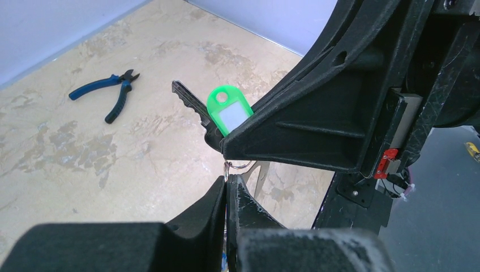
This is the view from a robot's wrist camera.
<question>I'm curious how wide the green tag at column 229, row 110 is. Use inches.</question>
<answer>0.9 inches</answer>
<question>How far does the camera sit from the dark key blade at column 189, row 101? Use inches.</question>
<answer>5.4 inches</answer>
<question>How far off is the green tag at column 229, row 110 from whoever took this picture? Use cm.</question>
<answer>14.0 centimetres</answer>
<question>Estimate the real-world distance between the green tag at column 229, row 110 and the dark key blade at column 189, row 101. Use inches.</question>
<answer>0.9 inches</answer>
